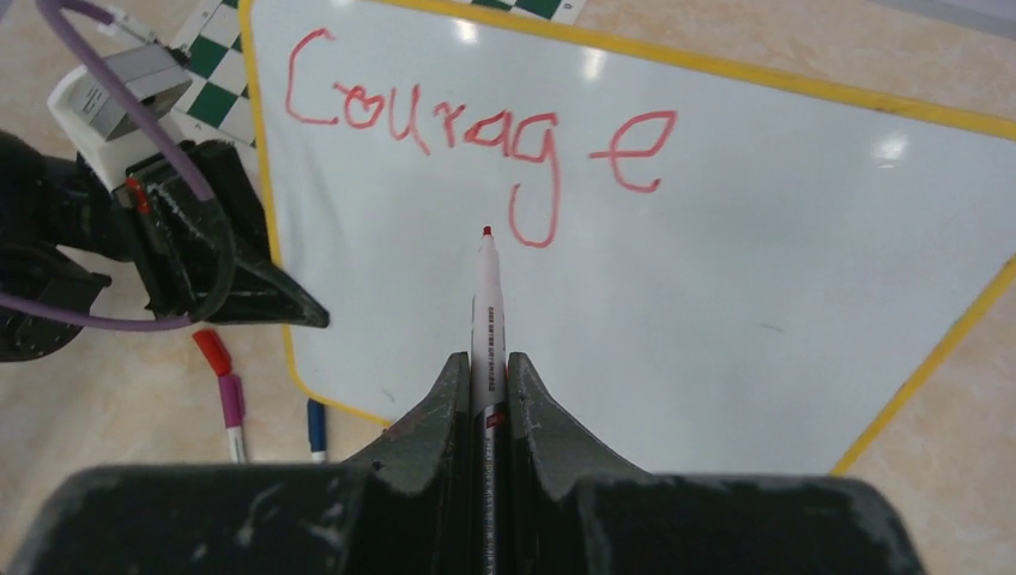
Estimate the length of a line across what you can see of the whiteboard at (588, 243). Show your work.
Physical size ≈ 34.5 cm
Edge pixels: (263, 182), (964, 314)
Size in the image = √((964 - 263)² + (314 - 182)²) = 713 px
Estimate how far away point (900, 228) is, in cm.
20.6
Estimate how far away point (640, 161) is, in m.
0.222
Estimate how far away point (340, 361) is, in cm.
35.4
